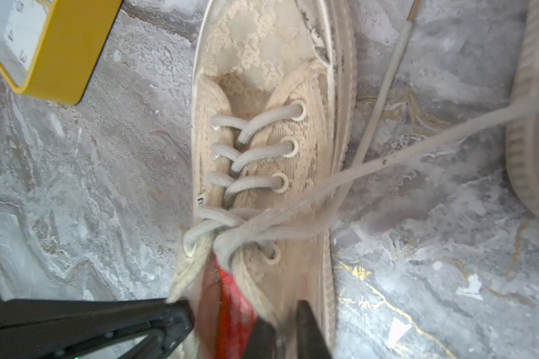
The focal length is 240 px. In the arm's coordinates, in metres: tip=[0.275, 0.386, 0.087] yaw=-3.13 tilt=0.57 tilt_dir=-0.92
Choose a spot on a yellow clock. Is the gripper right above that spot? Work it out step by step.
Yellow clock: at (51, 8)
Where the gripper would land: (288, 316)
Gap right in the image ≈ -0.211 m
Gap up in the image ≈ 0.175 m
Image right, in the arm's axes = (cos(yaw), sin(yaw)) = (cos(-3.13), sin(-3.13)) = (-1.000, -0.012)
Image up, in the arm's axes = (-sin(yaw), cos(yaw)) = (0.012, -1.000)
Move = gap right * image right + gap up * image up = -0.211 * (-1.000, -0.012) + 0.175 * (0.012, -1.000) = (0.213, -0.172) m
Target = tip + move = (0.275, 0.386) + (0.213, -0.172) = (0.488, 0.214) m
Distance to move = sqrt(0.213^2 + (-0.172)^2) = 0.274 m
Lined up (within 0.02 m)? 0.274 >= 0.02, so no
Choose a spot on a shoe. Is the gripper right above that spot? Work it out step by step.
Shoe: at (256, 47)
Where the gripper would land: (288, 316)
Gap right in the image ≈ -0.028 m
Gap up in the image ≈ 0.115 m
Image right, in the arm's axes = (cos(yaw), sin(yaw)) = (cos(-3.13), sin(-3.13)) = (-1.000, -0.012)
Image up, in the arm's axes = (-sin(yaw), cos(yaw)) = (0.012, -1.000)
Move = gap right * image right + gap up * image up = -0.028 * (-1.000, -0.012) + 0.115 * (0.012, -1.000) = (0.029, -0.115) m
Target = tip + move = (0.275, 0.386) + (0.029, -0.115) = (0.304, 0.271) m
Distance to move = sqrt(0.029^2 + (-0.115)^2) = 0.119 m
Lined up (within 0.02 m)? 0.119 >= 0.02, so no
